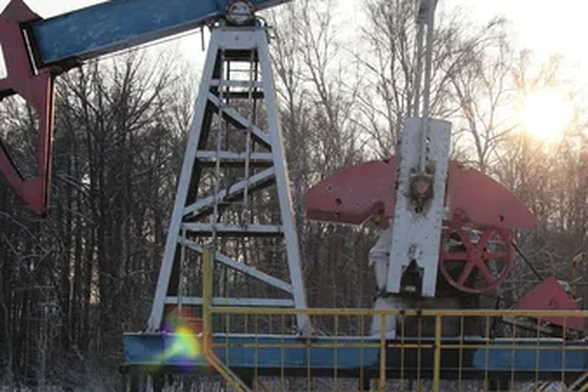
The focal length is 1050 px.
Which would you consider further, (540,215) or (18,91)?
(540,215)

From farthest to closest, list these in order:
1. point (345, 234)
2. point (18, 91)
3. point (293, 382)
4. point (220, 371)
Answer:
point (345, 234) > point (293, 382) > point (18, 91) > point (220, 371)

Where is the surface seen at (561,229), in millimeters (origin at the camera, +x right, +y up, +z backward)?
(8342, -1029, -32526)

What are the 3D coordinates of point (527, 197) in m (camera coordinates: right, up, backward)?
(6.51, -0.04, -29.05)

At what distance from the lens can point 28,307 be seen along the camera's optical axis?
3611 centimetres

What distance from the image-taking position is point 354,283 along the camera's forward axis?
96.2 ft

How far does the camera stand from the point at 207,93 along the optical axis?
33.8 feet

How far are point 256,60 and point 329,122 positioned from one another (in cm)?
1855

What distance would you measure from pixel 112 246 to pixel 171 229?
2327 centimetres

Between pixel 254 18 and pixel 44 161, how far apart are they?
2478 millimetres

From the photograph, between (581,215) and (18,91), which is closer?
(18,91)

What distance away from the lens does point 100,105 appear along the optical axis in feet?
112

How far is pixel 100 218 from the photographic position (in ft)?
109

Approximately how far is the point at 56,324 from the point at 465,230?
26886mm

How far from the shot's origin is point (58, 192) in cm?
3363

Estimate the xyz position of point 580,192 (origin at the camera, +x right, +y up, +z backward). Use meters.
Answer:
(8.90, 0.11, -32.36)

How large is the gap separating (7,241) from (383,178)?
27700 mm

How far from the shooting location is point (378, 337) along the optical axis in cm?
922

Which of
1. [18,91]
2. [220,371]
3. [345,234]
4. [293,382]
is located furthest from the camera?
[345,234]

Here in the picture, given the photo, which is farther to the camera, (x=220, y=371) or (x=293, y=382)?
(x=293, y=382)

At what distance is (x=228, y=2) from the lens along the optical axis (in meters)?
10.5

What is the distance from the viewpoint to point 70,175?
112 feet

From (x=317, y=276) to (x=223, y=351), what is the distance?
20.9 meters
